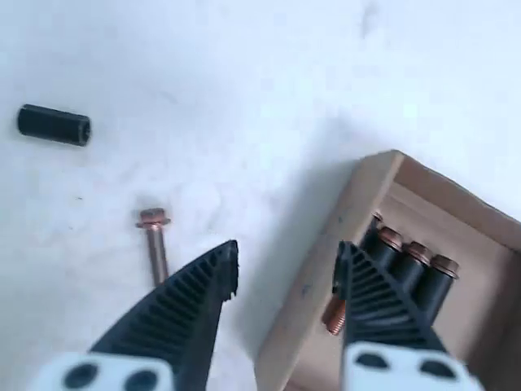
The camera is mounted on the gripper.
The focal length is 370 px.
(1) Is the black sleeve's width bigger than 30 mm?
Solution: No.
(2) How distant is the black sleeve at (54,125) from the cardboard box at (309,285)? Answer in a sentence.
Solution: The real-world distance between the cardboard box and the black sleeve is approximately 165 mm.
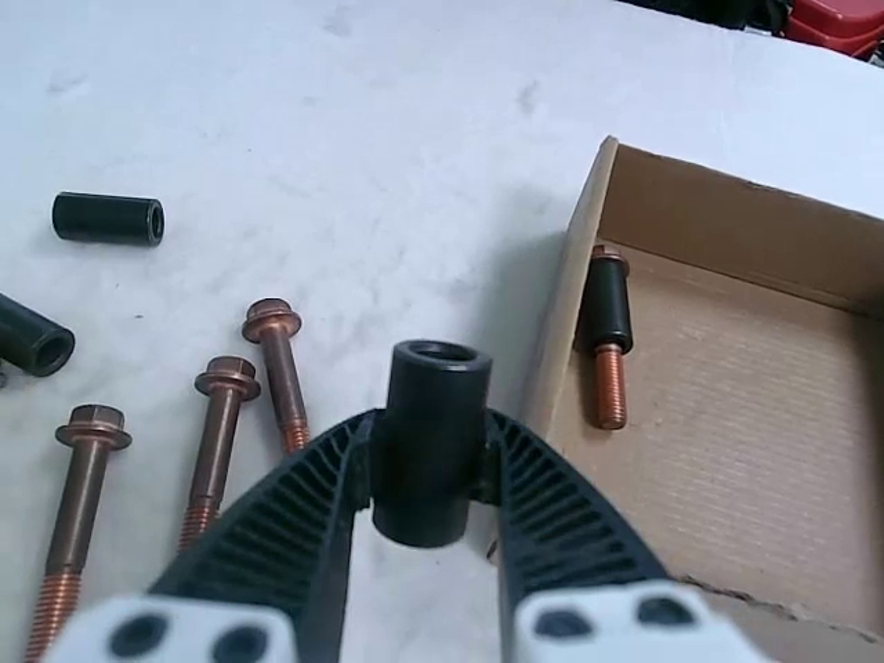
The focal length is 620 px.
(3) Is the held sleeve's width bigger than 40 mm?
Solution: No.
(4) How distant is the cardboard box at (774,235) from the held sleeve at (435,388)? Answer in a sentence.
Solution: The real-world distance between the held sleeve and the cardboard box is approximately 188 mm.
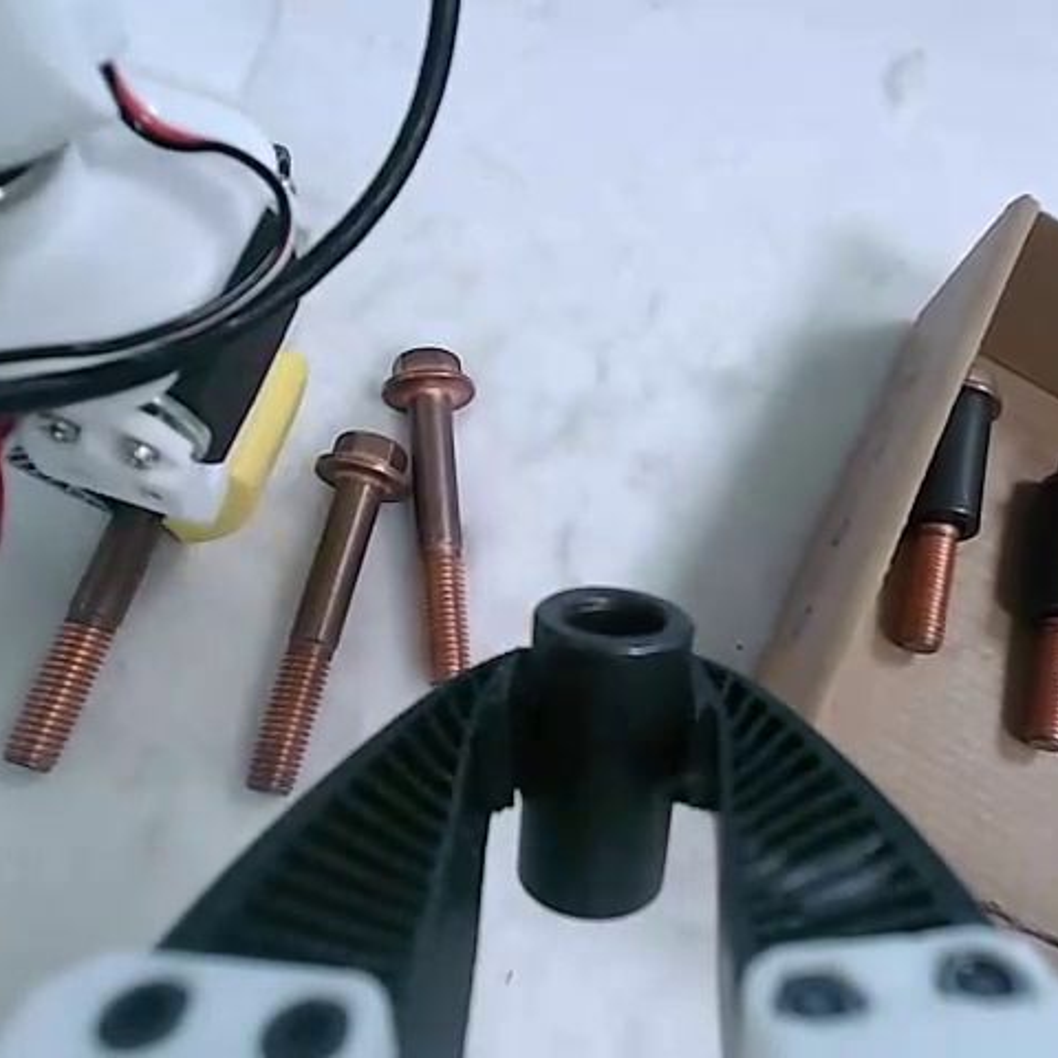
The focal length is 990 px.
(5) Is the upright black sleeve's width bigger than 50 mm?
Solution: No.
